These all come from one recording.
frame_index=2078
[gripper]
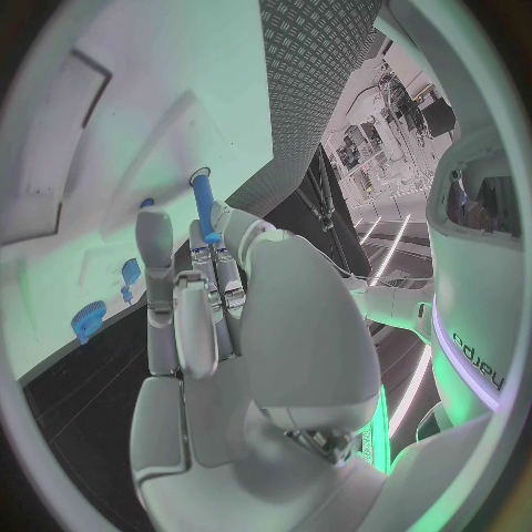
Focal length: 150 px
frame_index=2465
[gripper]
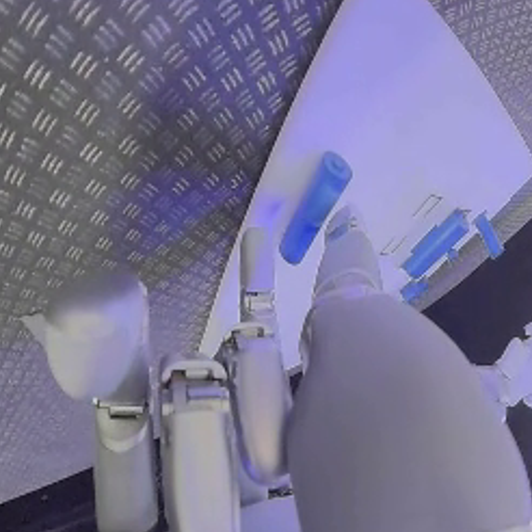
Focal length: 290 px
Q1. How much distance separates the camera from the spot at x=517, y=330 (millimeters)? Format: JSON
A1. {"value_mm": 629}

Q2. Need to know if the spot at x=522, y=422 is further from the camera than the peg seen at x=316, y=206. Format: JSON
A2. {"value": true}

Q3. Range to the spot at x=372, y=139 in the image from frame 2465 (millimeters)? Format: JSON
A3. {"value_mm": 129}

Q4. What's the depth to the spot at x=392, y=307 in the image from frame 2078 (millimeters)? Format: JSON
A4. {"value_mm": 317}

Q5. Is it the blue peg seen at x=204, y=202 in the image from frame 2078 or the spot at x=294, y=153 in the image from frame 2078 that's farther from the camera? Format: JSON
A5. {"value": "spot at x=294, y=153 in the image from frame 2078"}

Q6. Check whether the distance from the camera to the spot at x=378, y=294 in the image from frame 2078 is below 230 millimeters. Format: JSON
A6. {"value": false}

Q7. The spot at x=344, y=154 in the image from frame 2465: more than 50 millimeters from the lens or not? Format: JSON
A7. {"value": true}

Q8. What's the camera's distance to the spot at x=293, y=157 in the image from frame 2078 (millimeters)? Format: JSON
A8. {"value_mm": 251}

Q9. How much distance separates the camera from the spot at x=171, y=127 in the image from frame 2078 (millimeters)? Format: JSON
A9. {"value_mm": 65}

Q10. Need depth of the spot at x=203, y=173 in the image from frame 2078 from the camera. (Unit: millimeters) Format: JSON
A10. {"value_mm": 123}

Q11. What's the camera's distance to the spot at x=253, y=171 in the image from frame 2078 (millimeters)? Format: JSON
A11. {"value_mm": 204}

